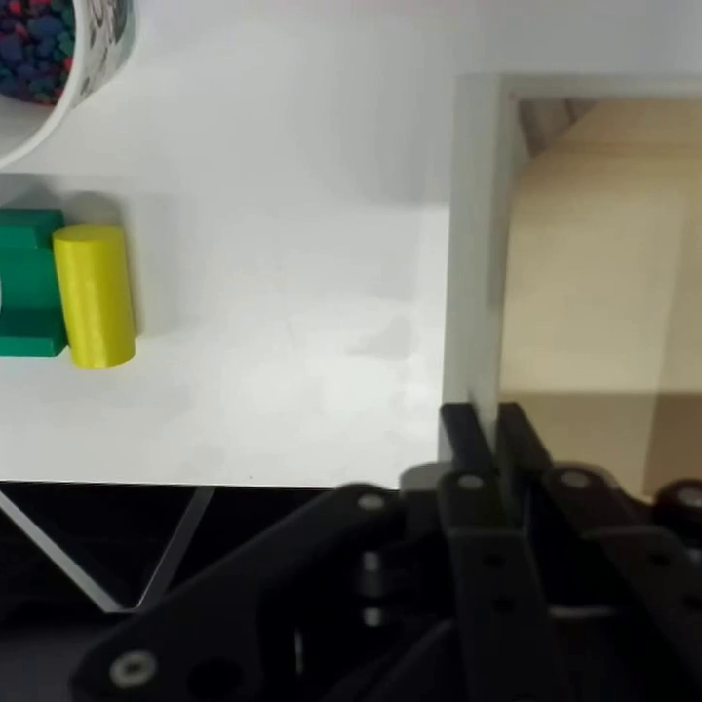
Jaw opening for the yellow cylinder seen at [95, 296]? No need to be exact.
Around 3 cm, I'd say.
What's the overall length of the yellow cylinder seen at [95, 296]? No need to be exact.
Approximately 6 cm.
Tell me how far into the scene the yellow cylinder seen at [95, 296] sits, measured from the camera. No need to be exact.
That's 31 cm.
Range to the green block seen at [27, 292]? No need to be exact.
Estimated at 32 cm.
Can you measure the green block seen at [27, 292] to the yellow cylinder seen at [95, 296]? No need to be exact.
Roughly 4 cm.
